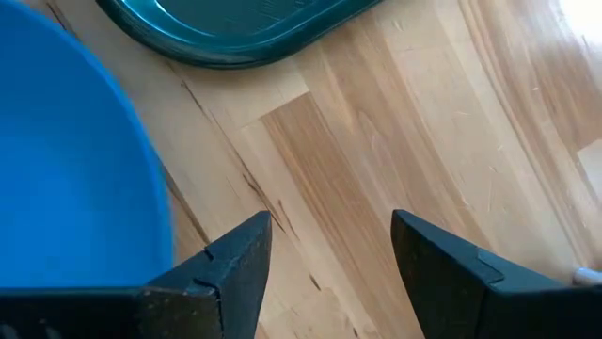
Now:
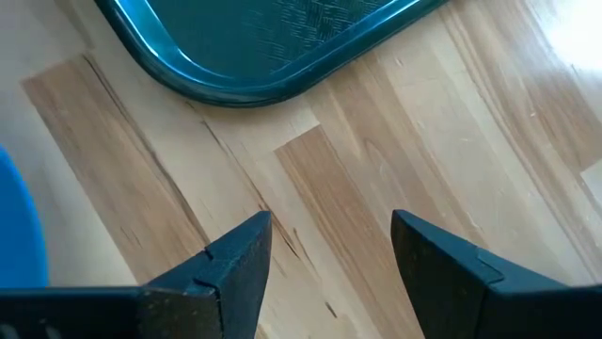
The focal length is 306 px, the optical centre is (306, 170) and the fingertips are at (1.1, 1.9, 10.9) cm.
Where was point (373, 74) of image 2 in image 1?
[370, 37]
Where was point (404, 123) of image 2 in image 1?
[400, 93]
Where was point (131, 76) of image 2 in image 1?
[105, 32]
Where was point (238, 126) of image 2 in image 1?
[221, 90]
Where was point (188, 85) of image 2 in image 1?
[167, 43]
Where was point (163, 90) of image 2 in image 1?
[142, 50]
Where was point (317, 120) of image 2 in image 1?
[307, 85]
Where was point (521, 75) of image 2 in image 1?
[527, 45]
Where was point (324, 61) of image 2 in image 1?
[316, 20]
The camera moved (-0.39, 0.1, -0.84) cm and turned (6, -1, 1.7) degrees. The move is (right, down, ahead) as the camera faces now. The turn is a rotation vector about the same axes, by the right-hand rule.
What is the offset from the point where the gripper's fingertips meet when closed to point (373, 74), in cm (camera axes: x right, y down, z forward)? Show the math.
Same point in image 1: (370, 37)
Lens distortion: small
Corrected for the turn = (370, 37) rotated by (-6, 1, -1.7) degrees = (370, 71)
Parallax in x = 370 − 373 = -3 px, too small to triangulate
Depth ≈ 18.5 cm
Right of the camera = (x − centre x) × depth / focal length = (373 − 306) × 18.5 / 306 = 4.1 cm
Down from the camera = (y − centre y) × depth / focal length = (74 − 170) × 18.5 / 306 = -5.8 cm
From the fingertips = (right, down, depth) − fingertips = (4.1, -5.8, 18.5) − (1.1, 1.9, 10.9) = (3.0, -7.7, 7.6) cm
Between the fingers? no
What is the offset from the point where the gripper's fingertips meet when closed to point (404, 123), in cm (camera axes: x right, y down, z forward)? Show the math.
Same point in image 1: (400, 93)
Lens distortion: small
Corrected for the turn = (400, 93) rotated by (-6, 1, -1.7) degrees = (402, 123)
Parallax in x = 402 − 404 = -2 px, too small to triangulate
Depth ≈ 18.5 cm
Right of the camera = (x − centre x) × depth / focal length = (404 − 306) × 18.5 / 306 = 5.9 cm
Down from the camera = (y − centre y) × depth / focal length = (123 − 170) × 18.5 / 306 = -2.8 cm
From the fingertips = (right, down, depth) − fingertips = (5.9, -2.8, 18.5) − (1.1, 1.9, 10.9) = (4.8, -4.7, 7.6) cm
Between the fingers? no
